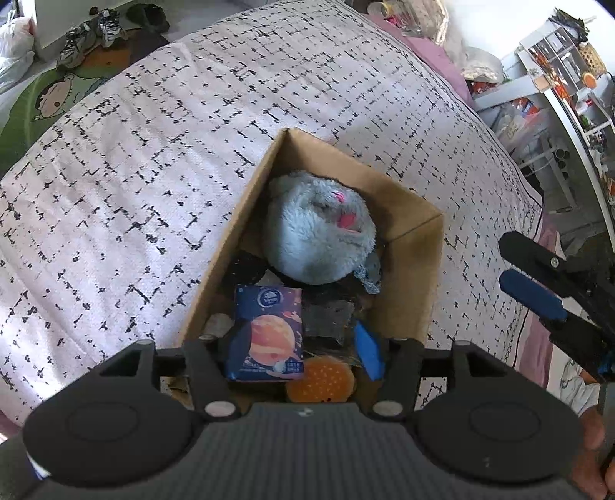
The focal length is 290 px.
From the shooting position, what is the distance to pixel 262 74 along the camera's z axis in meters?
0.31

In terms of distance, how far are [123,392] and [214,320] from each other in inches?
6.07

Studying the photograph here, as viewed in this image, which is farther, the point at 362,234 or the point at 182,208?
the point at 182,208

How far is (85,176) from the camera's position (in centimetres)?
20.5

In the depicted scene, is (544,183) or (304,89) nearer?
(304,89)

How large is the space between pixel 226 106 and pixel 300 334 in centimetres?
25.5

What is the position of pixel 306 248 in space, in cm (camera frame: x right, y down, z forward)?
(0.1, -0.6, 20.2)

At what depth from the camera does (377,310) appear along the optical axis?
25.7cm

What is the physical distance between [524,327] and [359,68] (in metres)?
0.55

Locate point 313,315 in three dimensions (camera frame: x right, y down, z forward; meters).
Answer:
(0.008, 0.048, 0.232)

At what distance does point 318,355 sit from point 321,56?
422 millimetres

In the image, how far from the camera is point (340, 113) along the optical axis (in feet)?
1.13

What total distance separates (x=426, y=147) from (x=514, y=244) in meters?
0.34

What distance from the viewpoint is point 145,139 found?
0.24 metres

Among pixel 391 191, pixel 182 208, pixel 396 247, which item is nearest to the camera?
pixel 391 191

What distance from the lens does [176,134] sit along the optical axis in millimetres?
254

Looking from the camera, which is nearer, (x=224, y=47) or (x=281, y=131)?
(x=281, y=131)

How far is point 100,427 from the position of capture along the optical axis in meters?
0.04

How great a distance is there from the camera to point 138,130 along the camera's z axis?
0.24 m

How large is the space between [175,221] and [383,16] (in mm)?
798

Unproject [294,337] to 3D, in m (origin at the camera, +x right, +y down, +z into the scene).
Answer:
(-0.007, 0.058, 0.199)

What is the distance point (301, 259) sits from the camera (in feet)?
0.68

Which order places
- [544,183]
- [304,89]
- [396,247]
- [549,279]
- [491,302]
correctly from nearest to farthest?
1. [549,279]
2. [396,247]
3. [304,89]
4. [491,302]
5. [544,183]
